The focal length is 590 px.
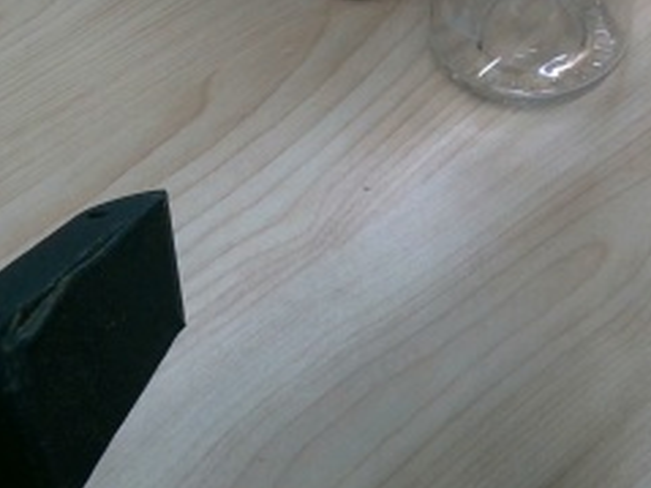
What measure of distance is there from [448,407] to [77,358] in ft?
0.299

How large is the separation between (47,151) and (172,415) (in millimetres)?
107

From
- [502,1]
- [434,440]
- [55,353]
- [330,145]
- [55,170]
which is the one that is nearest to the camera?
[55,353]

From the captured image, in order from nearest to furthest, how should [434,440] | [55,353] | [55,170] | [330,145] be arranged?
1. [55,353]
2. [434,440]
3. [330,145]
4. [55,170]

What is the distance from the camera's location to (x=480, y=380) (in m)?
0.141

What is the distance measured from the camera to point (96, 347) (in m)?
0.079

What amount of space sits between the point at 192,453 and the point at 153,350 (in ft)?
0.223

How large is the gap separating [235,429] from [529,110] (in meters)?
0.122

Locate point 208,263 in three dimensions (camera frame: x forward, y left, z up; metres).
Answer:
(0.174, 0.032, -0.005)

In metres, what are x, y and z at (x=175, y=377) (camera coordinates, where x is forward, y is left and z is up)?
(0.161, 0.038, -0.034)

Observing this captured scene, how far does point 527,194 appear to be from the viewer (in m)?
0.160

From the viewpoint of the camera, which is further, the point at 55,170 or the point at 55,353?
the point at 55,170

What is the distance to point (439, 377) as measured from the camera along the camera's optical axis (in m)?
0.144

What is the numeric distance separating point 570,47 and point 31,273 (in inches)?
6.13

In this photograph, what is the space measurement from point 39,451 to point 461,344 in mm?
100

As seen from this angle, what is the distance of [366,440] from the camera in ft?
0.466

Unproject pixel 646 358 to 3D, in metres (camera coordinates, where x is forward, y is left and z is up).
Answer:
(0.134, -0.077, -0.027)

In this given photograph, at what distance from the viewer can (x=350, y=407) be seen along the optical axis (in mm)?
146

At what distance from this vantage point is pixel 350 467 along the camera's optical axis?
0.140 metres

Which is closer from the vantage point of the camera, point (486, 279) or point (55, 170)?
point (486, 279)

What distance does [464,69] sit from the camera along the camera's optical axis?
0.582 feet

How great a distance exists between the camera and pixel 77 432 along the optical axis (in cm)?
7.6
